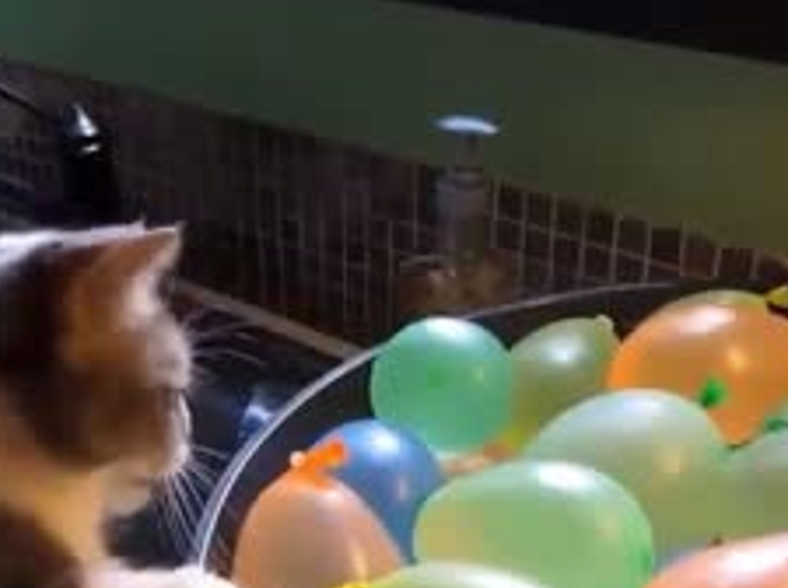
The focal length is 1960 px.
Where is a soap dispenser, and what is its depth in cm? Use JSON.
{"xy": [460, 236], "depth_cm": 84.4}
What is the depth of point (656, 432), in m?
0.661
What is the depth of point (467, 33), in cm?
83.8
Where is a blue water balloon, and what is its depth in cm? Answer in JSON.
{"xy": [386, 474], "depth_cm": 69.4}
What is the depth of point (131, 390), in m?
0.737
